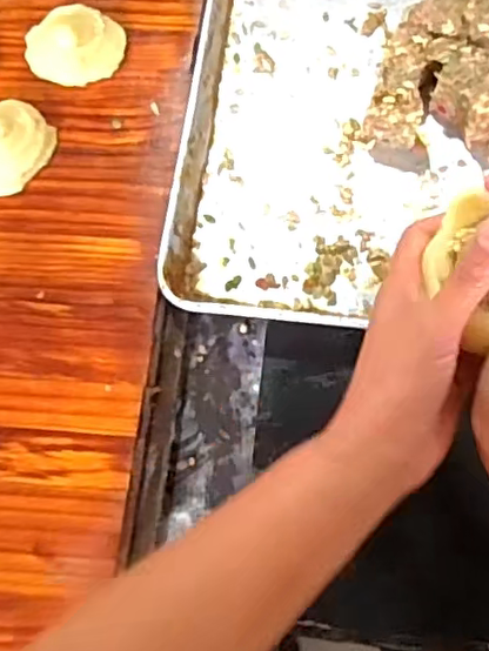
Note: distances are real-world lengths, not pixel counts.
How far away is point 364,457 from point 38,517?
0.382 m

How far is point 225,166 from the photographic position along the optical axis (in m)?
0.670

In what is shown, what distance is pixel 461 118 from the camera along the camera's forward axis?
0.612 m

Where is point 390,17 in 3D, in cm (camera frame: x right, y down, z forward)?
(15.0, -31.7, 68.0)

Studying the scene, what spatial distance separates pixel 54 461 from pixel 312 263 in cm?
27.4

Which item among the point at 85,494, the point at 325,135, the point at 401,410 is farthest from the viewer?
the point at 325,135

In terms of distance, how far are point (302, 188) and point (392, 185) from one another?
0.085 metres

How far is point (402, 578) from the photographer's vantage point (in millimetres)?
603

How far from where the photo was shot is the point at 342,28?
68.5 centimetres

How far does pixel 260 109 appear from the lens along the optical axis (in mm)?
674

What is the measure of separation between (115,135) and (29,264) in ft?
0.467

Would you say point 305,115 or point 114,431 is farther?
point 305,115

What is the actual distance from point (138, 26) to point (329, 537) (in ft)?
1.815

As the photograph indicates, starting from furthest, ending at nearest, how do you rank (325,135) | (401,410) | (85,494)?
1. (325,135)
2. (85,494)
3. (401,410)

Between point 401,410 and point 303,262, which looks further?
point 303,262

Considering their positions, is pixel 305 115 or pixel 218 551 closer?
pixel 218 551

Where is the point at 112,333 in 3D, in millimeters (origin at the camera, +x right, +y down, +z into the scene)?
(-112, 5, 627)

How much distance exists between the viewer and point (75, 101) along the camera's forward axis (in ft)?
2.211

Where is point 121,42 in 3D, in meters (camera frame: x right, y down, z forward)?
(-0.118, -0.273, 0.668)

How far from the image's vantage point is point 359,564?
0.606 metres

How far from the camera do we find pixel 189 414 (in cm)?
65.2

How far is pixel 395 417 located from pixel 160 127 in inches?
17.28

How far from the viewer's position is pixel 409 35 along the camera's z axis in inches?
24.04
